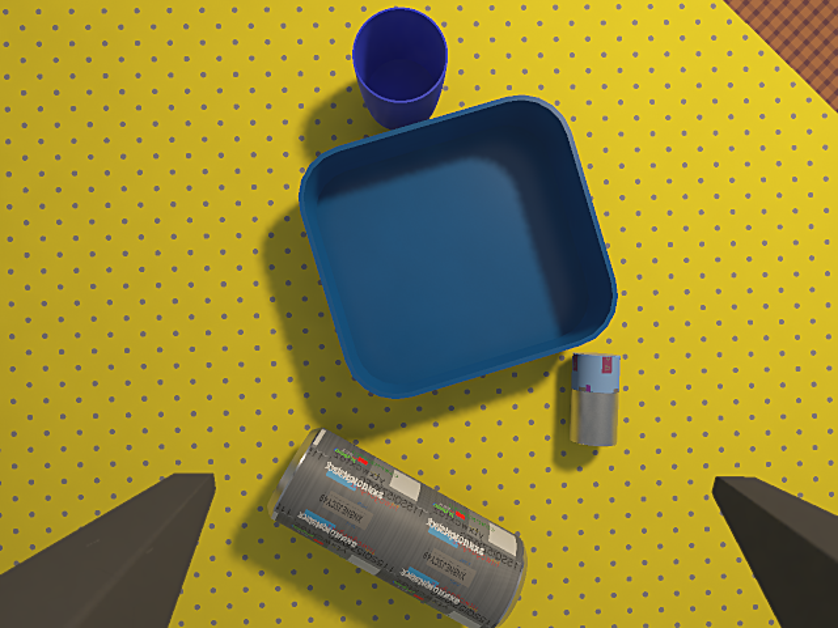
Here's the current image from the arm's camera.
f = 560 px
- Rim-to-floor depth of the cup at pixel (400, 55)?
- 4.9 cm
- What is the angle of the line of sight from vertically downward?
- 1°
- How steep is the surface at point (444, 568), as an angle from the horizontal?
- 5°
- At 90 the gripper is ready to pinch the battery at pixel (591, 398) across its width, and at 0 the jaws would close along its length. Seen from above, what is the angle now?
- 88°
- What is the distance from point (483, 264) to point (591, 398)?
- 9.6 cm
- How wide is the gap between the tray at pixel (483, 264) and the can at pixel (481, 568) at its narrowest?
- 3.2 cm
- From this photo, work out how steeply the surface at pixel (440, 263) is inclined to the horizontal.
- 0°
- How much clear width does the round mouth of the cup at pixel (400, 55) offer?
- 4.6 cm
